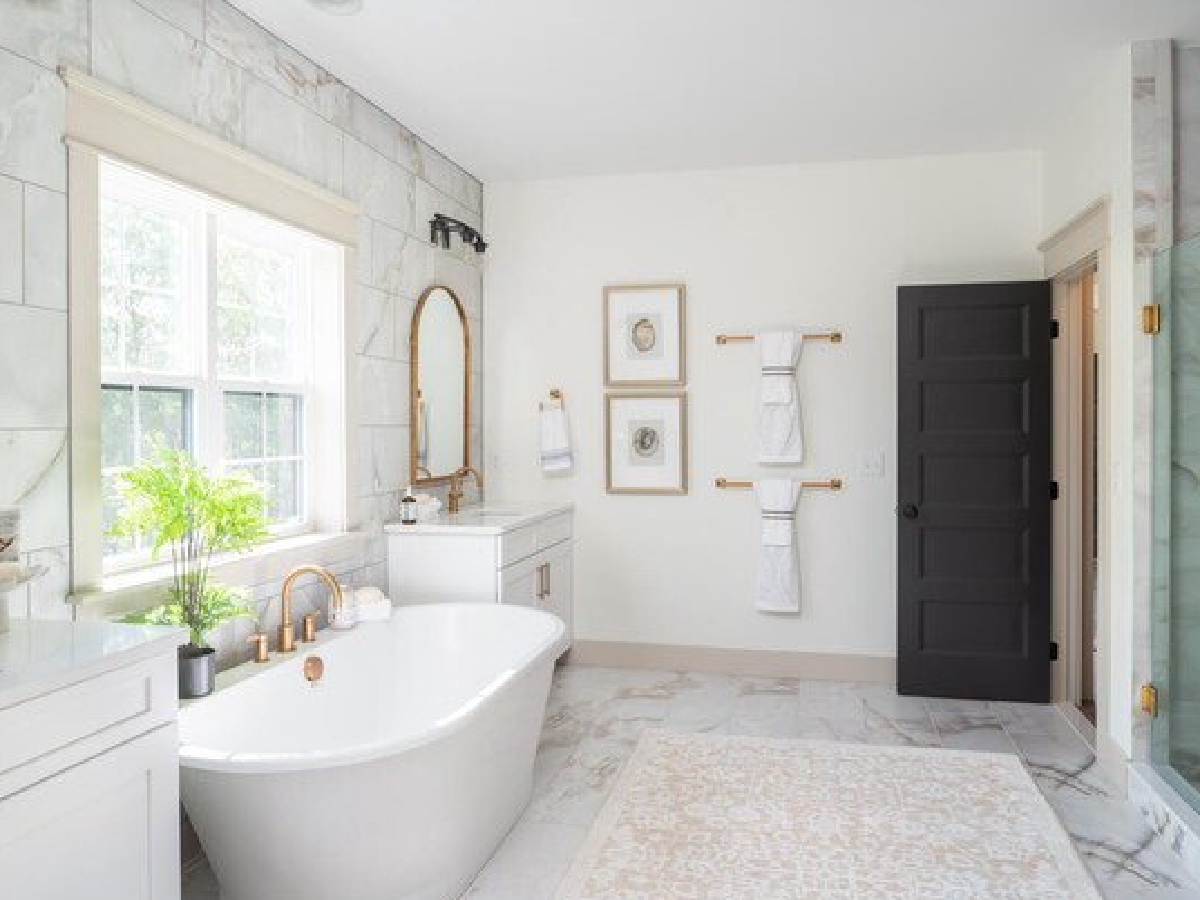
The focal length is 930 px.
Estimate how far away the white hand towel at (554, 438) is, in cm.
499.2
